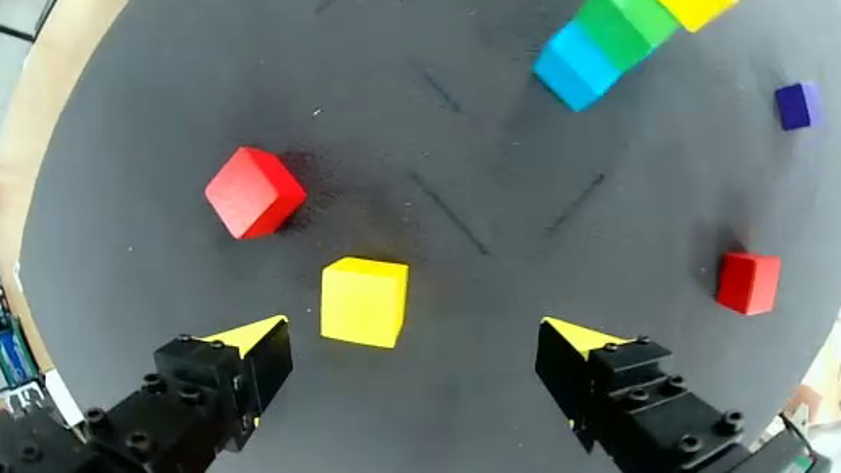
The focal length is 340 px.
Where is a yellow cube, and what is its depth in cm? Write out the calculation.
Position in the image: (365, 291)
Edges: (323, 296), (403, 307)
Size in the image = √((403 - 323)² + (307 - 296)²) = 81 px
Physical size ≈ 3.2 cm
Distance = focal length · physical size / size in the image = 340 · 3.2 / 81 = 13.4 cm
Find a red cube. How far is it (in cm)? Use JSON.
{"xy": [252, 194], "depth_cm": 13.4}
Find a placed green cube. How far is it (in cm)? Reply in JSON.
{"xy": [628, 23], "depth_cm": 9.1}
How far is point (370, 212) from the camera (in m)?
0.156
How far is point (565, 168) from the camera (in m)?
0.147
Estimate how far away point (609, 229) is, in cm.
14.4
